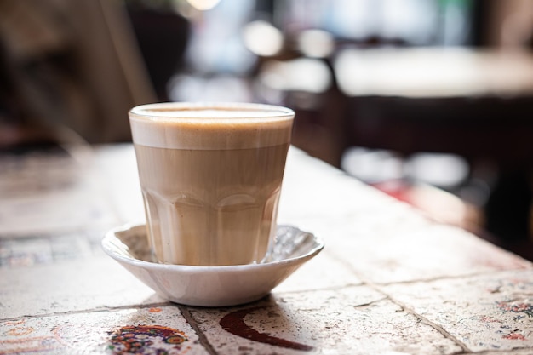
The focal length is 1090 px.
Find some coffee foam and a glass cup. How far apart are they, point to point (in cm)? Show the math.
Coffee foam: pixel (209, 125), depth ≈ 54.6 cm
Glass cup: pixel (210, 178), depth ≈ 55.6 cm
Offset across the image ≈ 2.6 cm
Depth offset = 55.6 - 54.6 = 1.0 cm
Distance = √(offset across the image² + depth offset²) = √(2.6² + 1.0²) = 2.8 cm
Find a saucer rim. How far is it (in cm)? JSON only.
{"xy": [201, 267], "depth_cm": 53.7}
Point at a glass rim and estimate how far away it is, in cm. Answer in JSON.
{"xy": [210, 106], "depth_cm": 61.5}
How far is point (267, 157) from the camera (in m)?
0.568
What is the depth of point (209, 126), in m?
0.546
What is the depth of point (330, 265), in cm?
64.9
